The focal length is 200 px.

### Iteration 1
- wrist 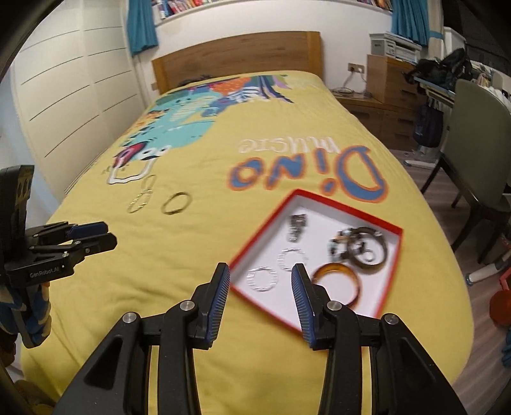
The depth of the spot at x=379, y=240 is 0.278 m.
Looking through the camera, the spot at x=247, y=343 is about 0.210 m away.

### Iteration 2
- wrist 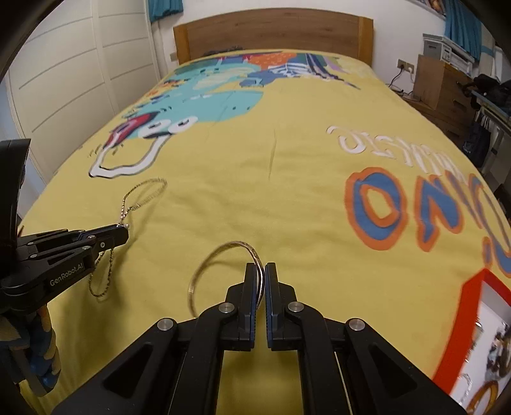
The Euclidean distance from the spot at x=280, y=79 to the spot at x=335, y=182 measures 0.625 m.
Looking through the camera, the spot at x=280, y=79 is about 0.609 m away.
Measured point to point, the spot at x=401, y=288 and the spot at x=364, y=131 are 0.290 m apart.
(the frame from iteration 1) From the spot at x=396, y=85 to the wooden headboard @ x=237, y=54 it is 1.361 m.
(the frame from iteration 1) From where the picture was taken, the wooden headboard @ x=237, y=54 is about 1.268 m away.
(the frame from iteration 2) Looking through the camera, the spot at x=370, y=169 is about 0.224 m away.
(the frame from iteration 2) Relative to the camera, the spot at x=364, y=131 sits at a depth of 0.303 m.
